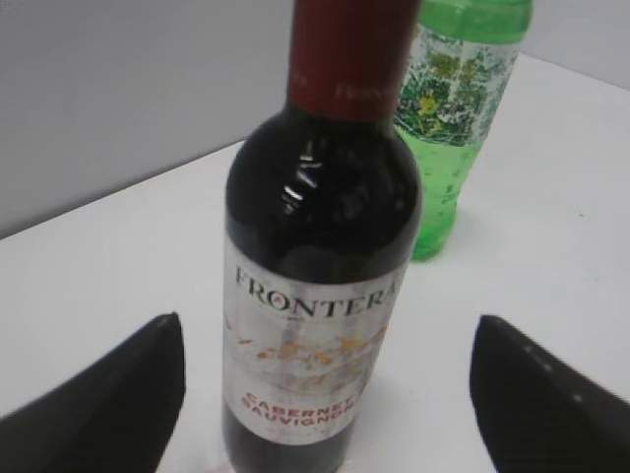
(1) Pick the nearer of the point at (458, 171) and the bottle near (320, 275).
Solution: The bottle near (320, 275), I think.
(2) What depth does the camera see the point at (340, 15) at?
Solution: 102 mm or so.
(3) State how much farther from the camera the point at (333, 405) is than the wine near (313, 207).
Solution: Just about 45 mm.
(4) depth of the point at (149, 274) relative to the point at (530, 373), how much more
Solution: The point at (149, 274) is 205 mm farther back.
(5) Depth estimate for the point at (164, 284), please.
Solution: Approximately 290 mm.
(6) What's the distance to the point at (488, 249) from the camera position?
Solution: The point at (488, 249) sits about 352 mm away.
